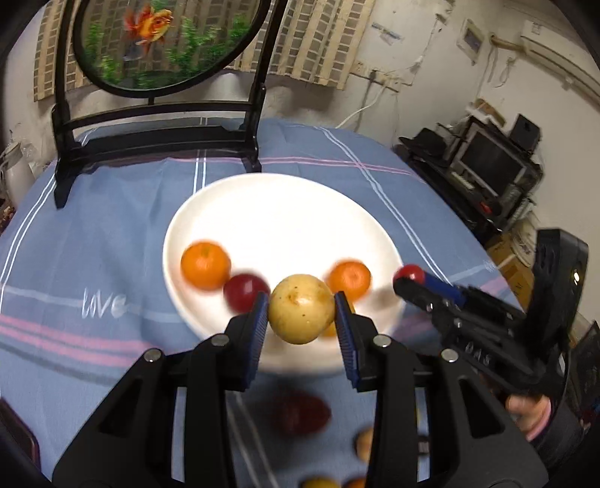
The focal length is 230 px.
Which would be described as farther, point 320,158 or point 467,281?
point 320,158

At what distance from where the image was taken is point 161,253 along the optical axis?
20.9 centimetres

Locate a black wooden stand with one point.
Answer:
(165, 41)

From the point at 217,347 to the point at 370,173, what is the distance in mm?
443

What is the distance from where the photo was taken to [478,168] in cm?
108.6

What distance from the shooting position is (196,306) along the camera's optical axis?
16.9 cm

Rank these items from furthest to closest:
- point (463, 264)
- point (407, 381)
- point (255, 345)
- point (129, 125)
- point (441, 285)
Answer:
1. point (129, 125)
2. point (463, 264)
3. point (441, 285)
4. point (255, 345)
5. point (407, 381)

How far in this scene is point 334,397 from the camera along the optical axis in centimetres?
15.9

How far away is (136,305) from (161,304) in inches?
0.97

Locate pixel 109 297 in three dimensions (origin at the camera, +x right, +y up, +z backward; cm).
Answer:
(-17.0, -5.3, -14.8)

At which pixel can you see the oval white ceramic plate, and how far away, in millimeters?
[278,222], 283 millimeters

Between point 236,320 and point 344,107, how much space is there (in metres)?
1.17

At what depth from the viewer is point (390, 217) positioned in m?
0.36

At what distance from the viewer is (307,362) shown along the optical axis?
0.15m

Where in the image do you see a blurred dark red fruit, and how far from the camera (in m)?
[300, 413], 0.122 m

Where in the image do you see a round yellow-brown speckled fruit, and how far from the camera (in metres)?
[302, 314], 0.100 metres

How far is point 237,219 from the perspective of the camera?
265mm

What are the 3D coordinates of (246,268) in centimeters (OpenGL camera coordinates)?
(-5.4, -3.1, -22.6)

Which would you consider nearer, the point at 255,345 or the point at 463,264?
the point at 255,345

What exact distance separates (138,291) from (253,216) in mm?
160

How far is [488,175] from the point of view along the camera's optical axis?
1.02 meters
